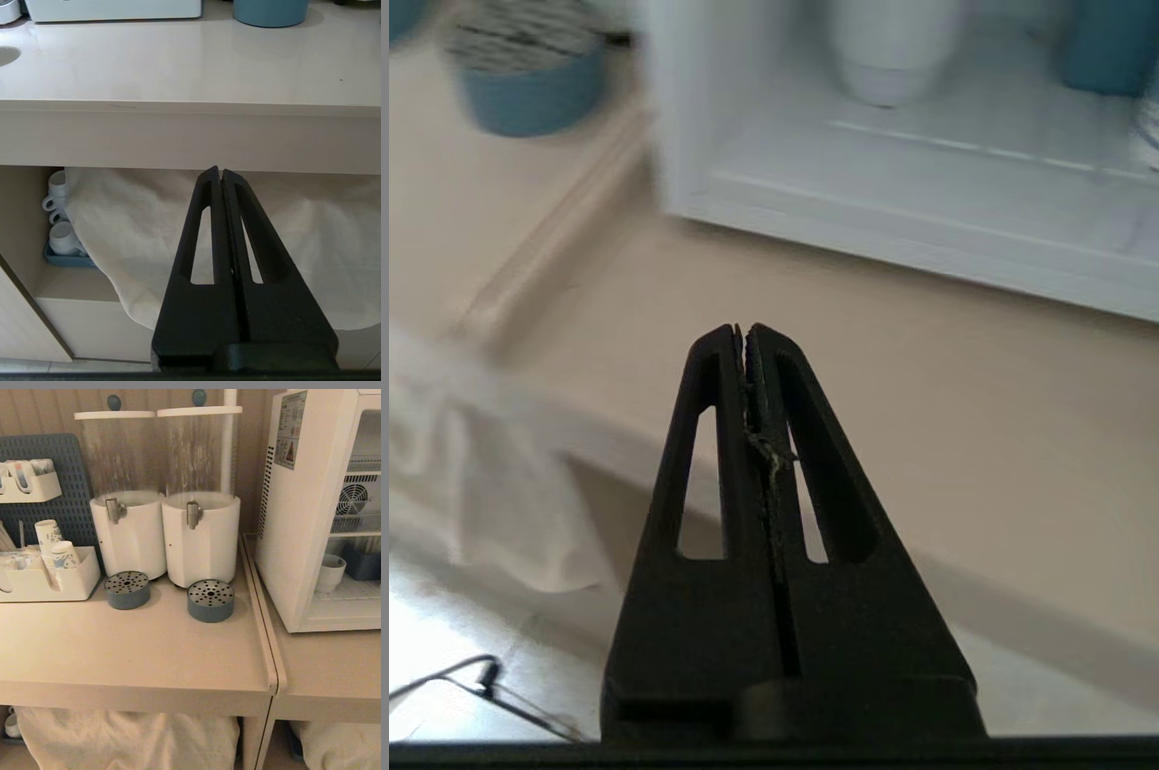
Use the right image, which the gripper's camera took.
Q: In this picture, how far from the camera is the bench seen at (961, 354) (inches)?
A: 15.4
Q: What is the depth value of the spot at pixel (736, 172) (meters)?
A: 0.402
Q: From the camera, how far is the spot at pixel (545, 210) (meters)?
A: 0.418
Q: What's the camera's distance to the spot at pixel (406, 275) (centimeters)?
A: 42.0
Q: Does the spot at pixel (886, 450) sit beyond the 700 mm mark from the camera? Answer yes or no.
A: No
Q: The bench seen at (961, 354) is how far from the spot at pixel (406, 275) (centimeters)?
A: 34.2
